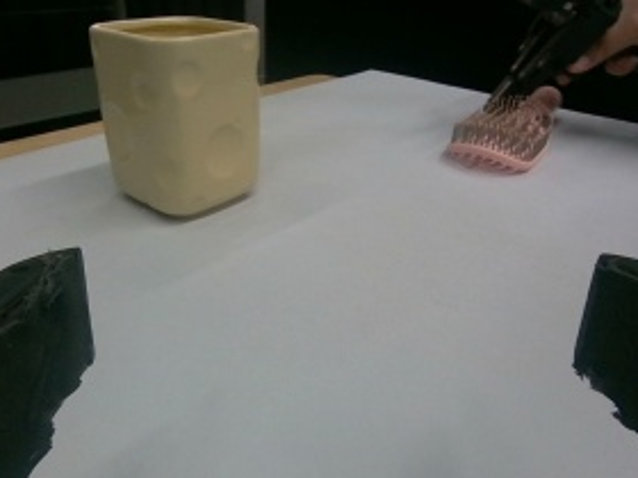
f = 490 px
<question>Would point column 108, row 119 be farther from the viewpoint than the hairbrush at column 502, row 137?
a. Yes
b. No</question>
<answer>b.</answer>
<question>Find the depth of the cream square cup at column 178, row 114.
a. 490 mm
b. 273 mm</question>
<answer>b.</answer>
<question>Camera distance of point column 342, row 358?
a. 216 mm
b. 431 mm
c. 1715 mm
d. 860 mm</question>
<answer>a.</answer>
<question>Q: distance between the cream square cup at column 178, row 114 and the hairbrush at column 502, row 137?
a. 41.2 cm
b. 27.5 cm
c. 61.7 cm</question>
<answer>b.</answer>
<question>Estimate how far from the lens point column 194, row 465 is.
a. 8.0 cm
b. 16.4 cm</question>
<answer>b.</answer>
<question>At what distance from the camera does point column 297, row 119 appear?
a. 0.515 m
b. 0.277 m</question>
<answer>a.</answer>
